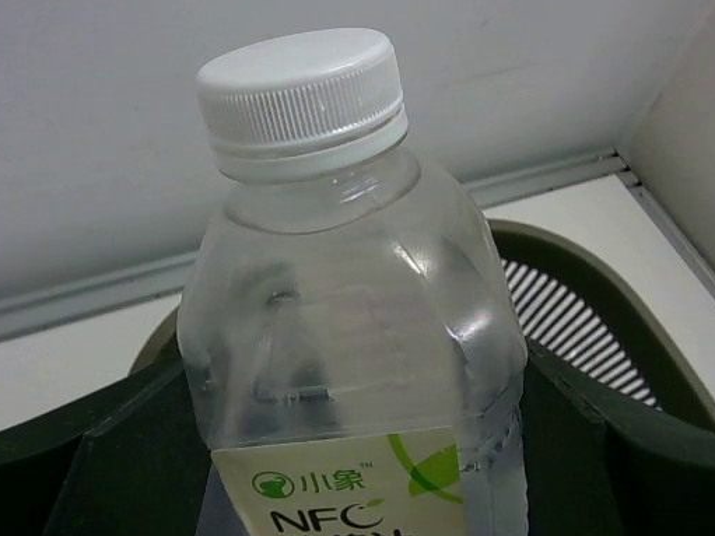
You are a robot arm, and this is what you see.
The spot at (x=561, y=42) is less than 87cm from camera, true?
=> Yes.
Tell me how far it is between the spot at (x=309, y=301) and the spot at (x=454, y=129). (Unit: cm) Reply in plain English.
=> I get 58.0cm.
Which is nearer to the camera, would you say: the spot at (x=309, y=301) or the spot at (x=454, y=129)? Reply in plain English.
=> The closer one is the spot at (x=309, y=301).
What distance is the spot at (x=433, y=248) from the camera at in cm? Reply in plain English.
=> Somewhere near 12.0cm.
